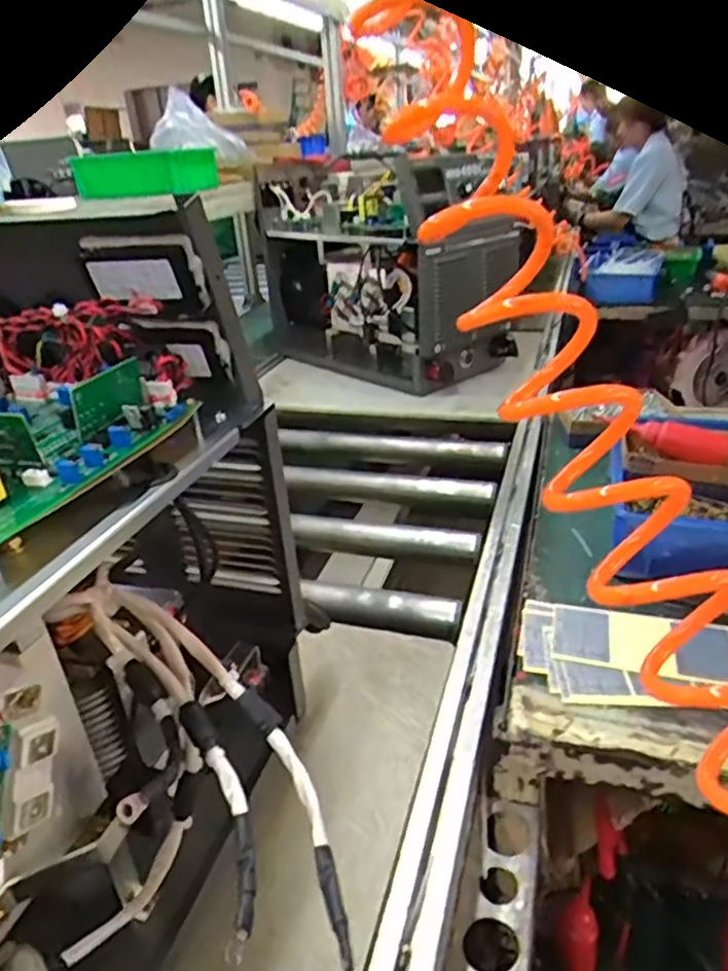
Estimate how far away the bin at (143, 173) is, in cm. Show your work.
Edges: (72, 177), (217, 171)
True size ≈ 28.2 cm
Size in the image = sqrt((217 - 72)^2 + (177 - 171)^2) = 145 px
Focal length ≈ 650 px
Depth = focal length * true size / size in the image = 650 * 28.2 / 145 = 126.4 cm
